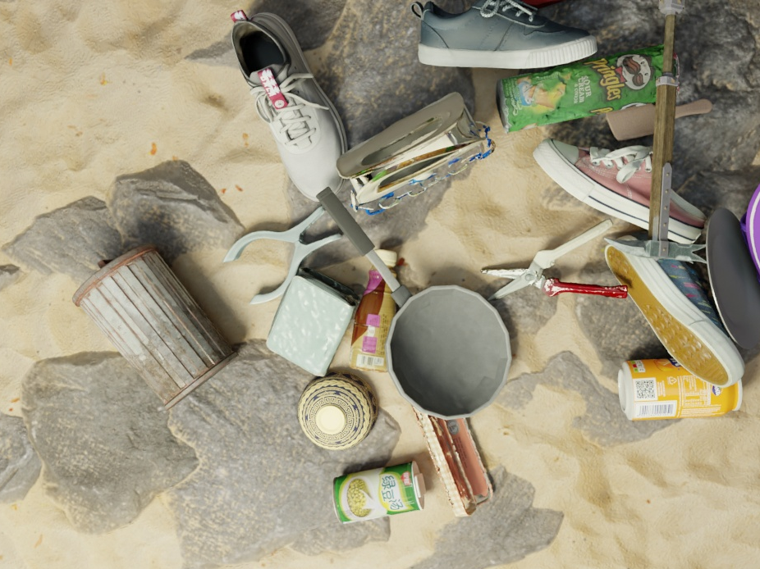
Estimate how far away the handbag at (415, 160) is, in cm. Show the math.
Edges: (351, 202), (489, 127)
Real size across the line of sight: about 19.5 cm
Size in the image = sqrt((489 - 351)^2 + (202 - 127)^2) = 157 px
Focal length: about 750 px
Depth = focal length * real size / size in the image = 750 * 19.5 / 157 = 93.2 cm
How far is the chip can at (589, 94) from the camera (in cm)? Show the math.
Edges: (497, 106), (662, 72)
Real size across the line of sight: about 21.5 cm
Size in the image = sqrt((662 - 497)^2 + (106 - 72)^2) = 168 px
Depth = focal length * real size / size in the image = 750 * 21.5 / 168 = 96.0 cm
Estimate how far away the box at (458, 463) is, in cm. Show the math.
Edges: (418, 411), (460, 517)
Real size across the line of sight: about 15.7 cm
Size in the image = sqrt((460 - 418)^2 + (517 - 411)^2) = 114 px
Depth = focal length * real size / size in the image = 750 * 15.7 / 114 = 103.3 cm
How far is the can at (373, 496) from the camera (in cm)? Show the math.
Edges: (333, 500), (423, 483)
Real size across the line of sight: about 12.7 cm
Size in the image = sqrt((423 - 333)^2 + (500 - 483)^2) = 92 px
Depth = focal length * real size / size in the image = 750 * 12.7 / 92 = 103.5 cm
